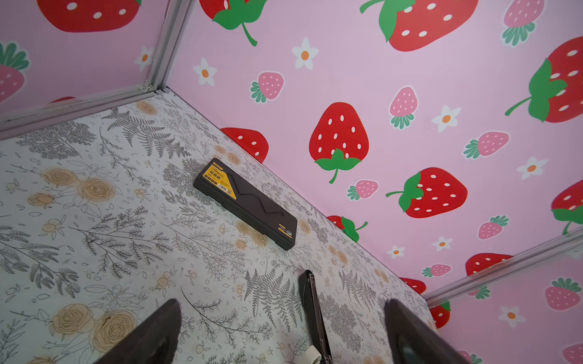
The spot at pixel (79, 115) appears at a camera distance of 0.35 metres.
The distance from the spot at pixel (163, 256) to the spot at pixel (371, 70) is 0.57 metres.
The 3D distance between the spot at pixel (79, 115) and the spot at pixel (507, 191) comes to 1.04 metres.
Weighing the spot at pixel (163, 256) against the spot at pixel (341, 193) for camera distance, the nearer is the spot at pixel (163, 256).
Measured from the camera, the spot at pixel (507, 191) is 0.63 metres away.
Seen from the camera, the spot at pixel (434, 69) lies at a depth of 0.52 metres.
In camera coordinates, the spot at pixel (345, 287) has a depth of 0.54 metres.
The depth of the spot at pixel (371, 70) is 0.53 metres.
